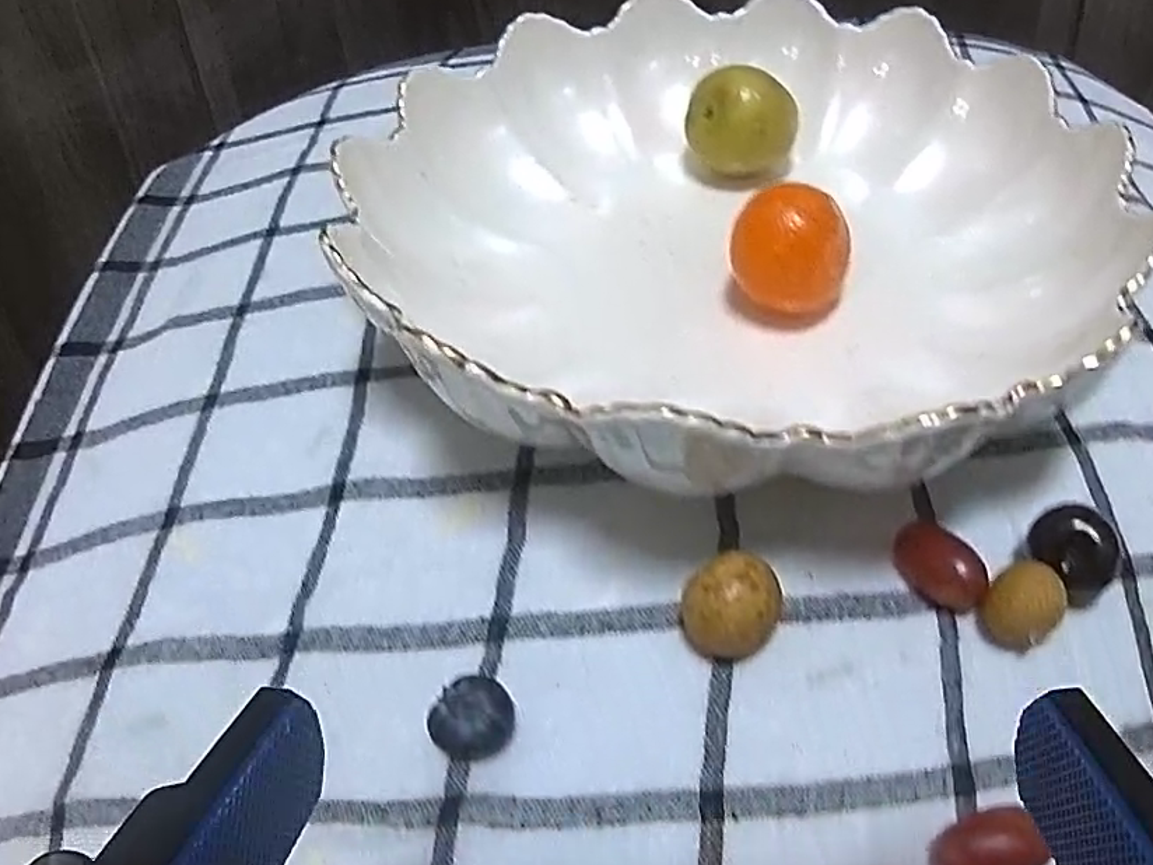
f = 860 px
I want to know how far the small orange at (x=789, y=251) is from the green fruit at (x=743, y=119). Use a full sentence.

The Euclidean distance from the small orange at (x=789, y=251) to the green fruit at (x=743, y=119) measures 89 millimeters.

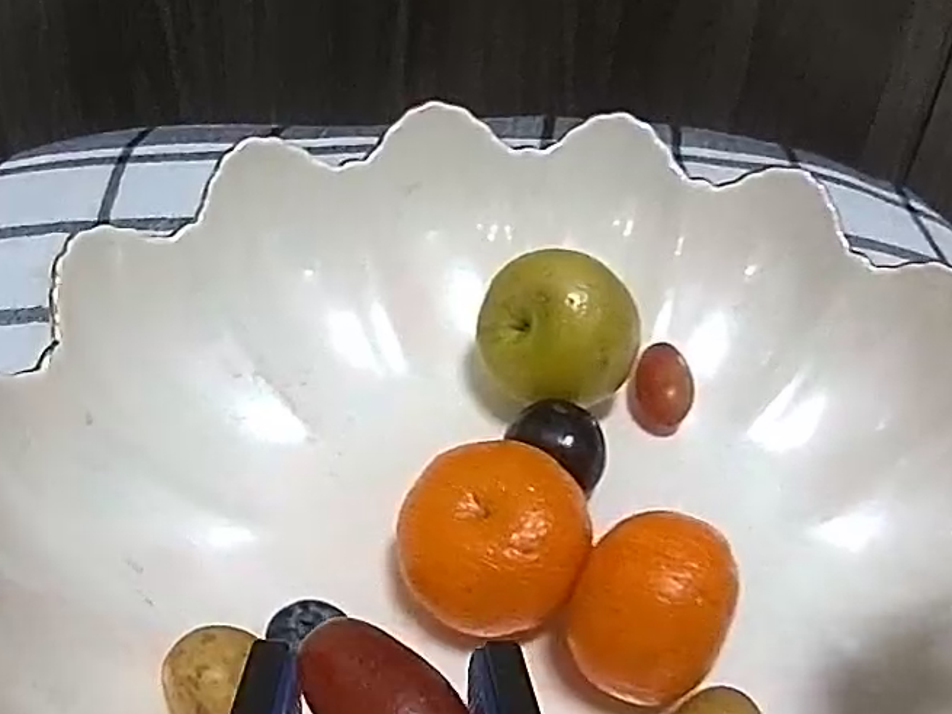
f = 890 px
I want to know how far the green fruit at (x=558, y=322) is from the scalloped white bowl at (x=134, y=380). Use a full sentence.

The Euclidean distance from the green fruit at (x=558, y=322) to the scalloped white bowl at (x=134, y=380) measures 116 millimeters.

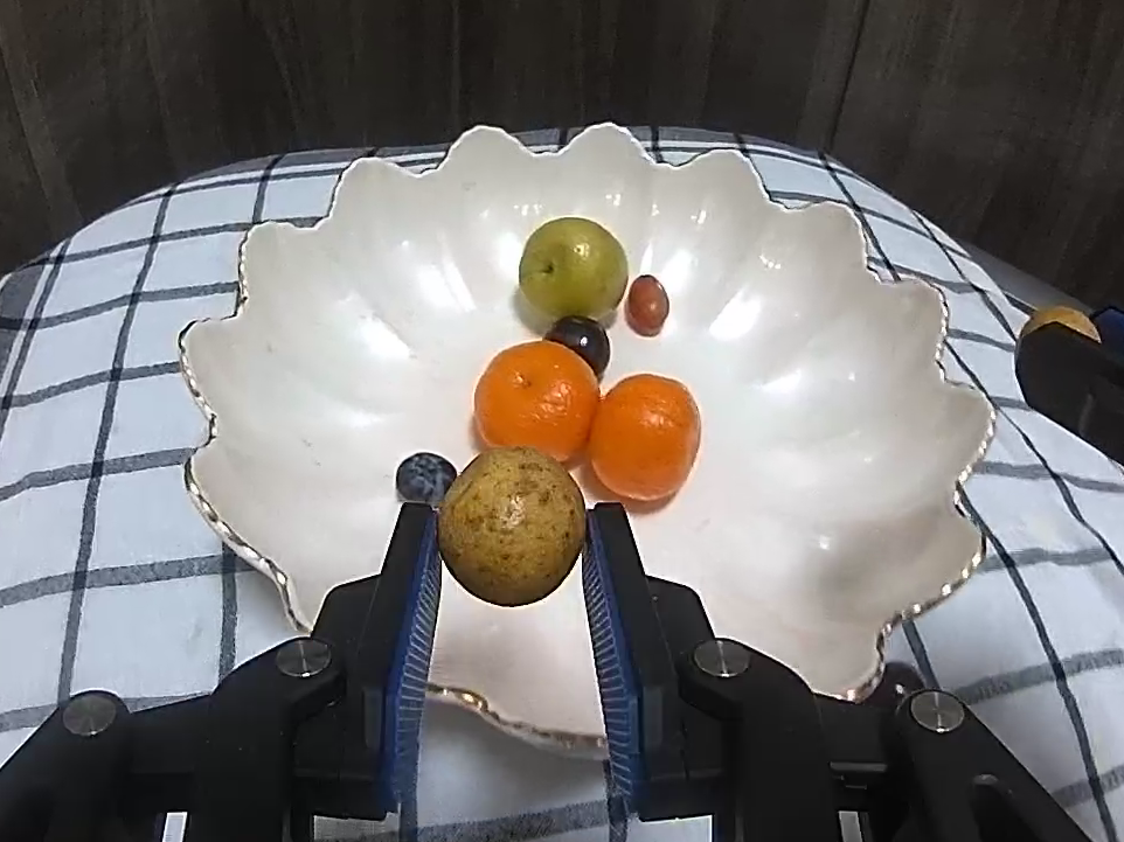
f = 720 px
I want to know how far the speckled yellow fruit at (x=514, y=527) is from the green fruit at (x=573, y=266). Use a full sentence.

The Euclidean distance from the speckled yellow fruit at (x=514, y=527) to the green fruit at (x=573, y=266) measures 200 millimeters.

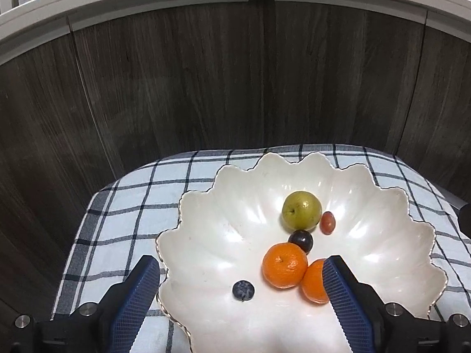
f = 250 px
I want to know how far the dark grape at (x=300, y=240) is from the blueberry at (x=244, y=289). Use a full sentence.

The Euclidean distance from the dark grape at (x=300, y=240) to the blueberry at (x=244, y=289) measures 82 millimeters.

